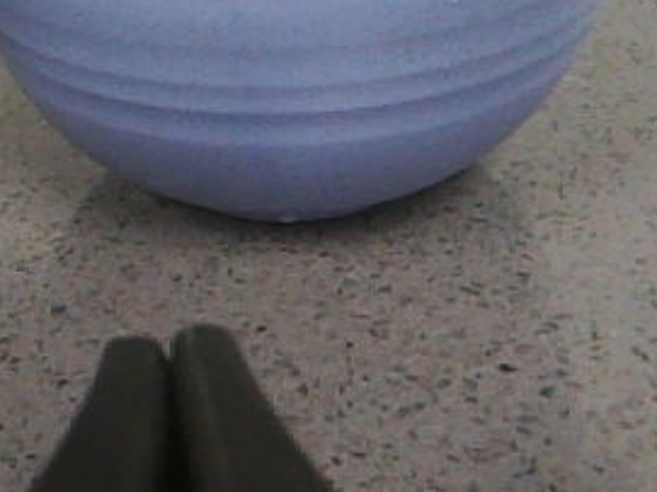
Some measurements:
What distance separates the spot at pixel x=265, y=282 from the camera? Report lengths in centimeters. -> It's roughly 25.1 cm from the lens.
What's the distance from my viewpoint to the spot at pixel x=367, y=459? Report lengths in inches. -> Somewhere near 8.3 in.
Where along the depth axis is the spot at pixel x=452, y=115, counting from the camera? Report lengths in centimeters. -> Somewhere near 22.3 cm.
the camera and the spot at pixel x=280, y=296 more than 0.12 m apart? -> Yes
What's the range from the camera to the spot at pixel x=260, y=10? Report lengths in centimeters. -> That's 19.6 cm.
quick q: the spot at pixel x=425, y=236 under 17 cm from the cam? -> No
